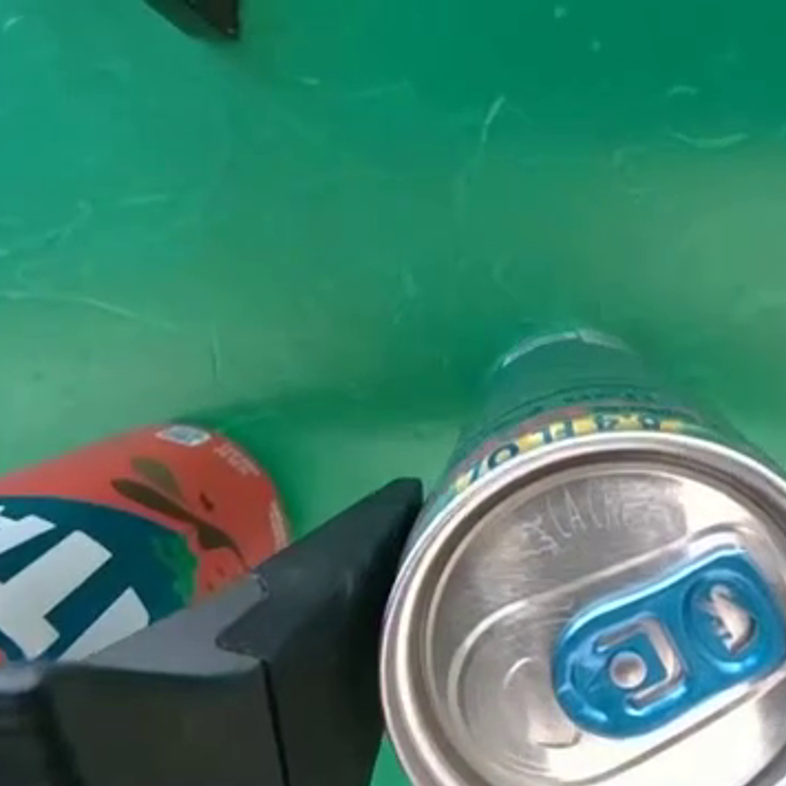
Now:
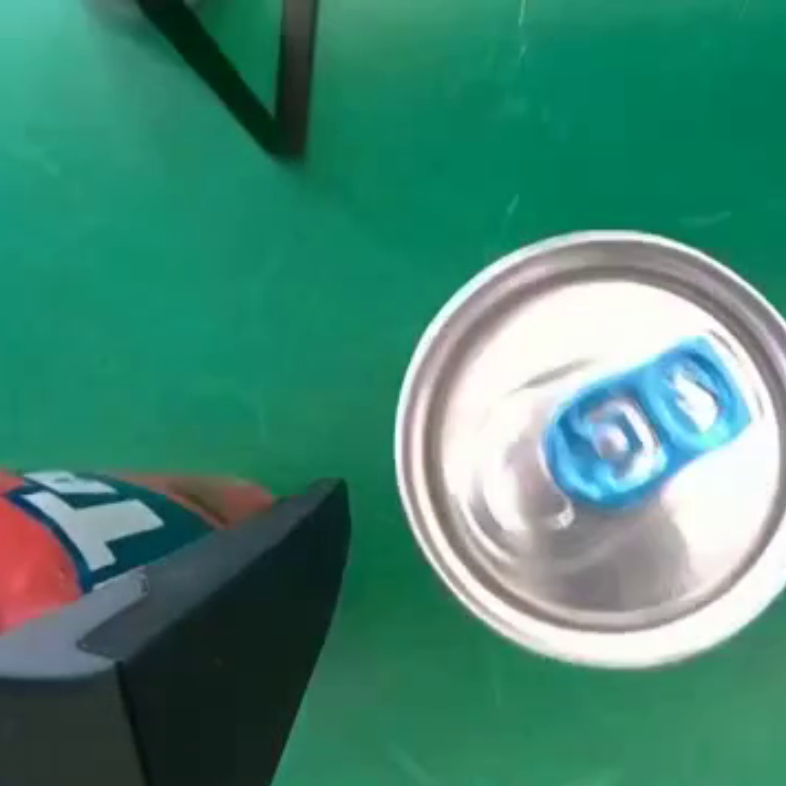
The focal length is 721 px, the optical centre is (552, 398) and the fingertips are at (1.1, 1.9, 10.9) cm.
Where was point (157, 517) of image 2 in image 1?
[104, 548]
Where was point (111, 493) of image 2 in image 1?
[47, 531]
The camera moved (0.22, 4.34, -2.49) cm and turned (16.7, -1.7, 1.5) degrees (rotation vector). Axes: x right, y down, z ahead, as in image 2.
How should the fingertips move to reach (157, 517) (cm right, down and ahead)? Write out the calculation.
Match in image 1: (104, 548)
Lens distortion: small
Corrected for the turn = (104, 548) rotated by (-16.7, 1.7, -1.5) degrees = (91, 796)
Parallax in y = 796 − 517 = 279 px
Pixels from centre = 796 − 398 = 398 px
Depth = (focal length × move down − pixels from centre × move ahead) ÷ parallax = (721 × 4.34 − 398 × (-2.49)) ÷ 279 = (3129.14 − (-991.02)) ÷ 279 = 4120.16 ÷ 279 = 14.8 cm
Right of the camera = (x − centre x) × depth ÷ focal length = (157 − 552) × 14.8 ÷ 721 = -8.1 cm
Down from the camera = (y − centre y) × depth ÷ focal length = (517 − 398) × 14.8 ÷ 721 = 2.4 cm
From the fingertips = (right, down, depth) − fingertips = (-8.1, 2.4, 14.8) − (1.1, 1.9, 10.9) = (-9.2, 0.5, 3.9) cm
Between the fingers? no
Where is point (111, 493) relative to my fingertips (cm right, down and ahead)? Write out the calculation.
Match in image 1: (47, 531)
Lens distortion: small
Corrected for the turn = (47, 531) rotated by (-16.7, 1.7, -1.5) degrees = (34, 777)
Parallax in y = 777 − 493 = 284 px
Pixels from centre = 777 − 398 = 379 px
Depth = (focal length × move down − pixels from centre × move ahead) ÷ parallax = (721 × 4.34 − 379 × (-2.49)) ÷ 284 = (3129.14 − (-943.71)) ÷ 284 = 4072.85 ÷ 284 = 14.3 cm
Right of the camera = (x − centre x) × depth ÷ focal length = (111 − 552) × 14.3 ÷ 721 = -8.7 cm
Down from the camera = (y − centre y) × depth ÷ focal length = (493 − 398) × 14.3 ÷ 721 = 1.9 cm
From the fingertips = (right, down, depth) − fingertips = (-8.7, 1.9, 14.3) − (1.1, 1.9, 10.9) = (-9.8, 0.0, 3.4) cm
Between the fingers? no
